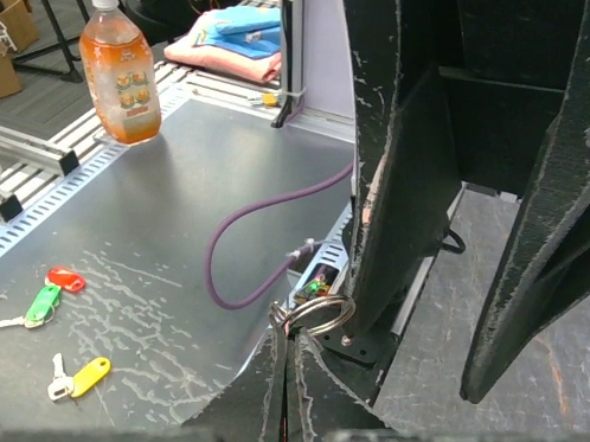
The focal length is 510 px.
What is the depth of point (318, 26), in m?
0.719
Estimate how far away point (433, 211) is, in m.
0.188
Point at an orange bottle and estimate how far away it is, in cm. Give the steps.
Pixel: (115, 47)
Edges: (85, 75), (152, 59)
Apparent size = sqrt((152 - 85)**2 + (75 - 59)**2) = 69 px
Physical size ~ 9.2 cm
Distance from the camera = focal length * physical size / apparent size = 510 * 9.2 / 69 = 68.0 cm
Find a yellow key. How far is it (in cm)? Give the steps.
Pixel: (94, 372)
Edges: (73, 390), (108, 359)
Apparent size = sqrt((108 - 73)**2 + (390 - 359)**2) = 47 px
Physical size ~ 4.3 cm
Distance from the camera = focal length * physical size / apparent size = 510 * 4.3 / 47 = 46.7 cm
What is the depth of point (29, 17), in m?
2.499
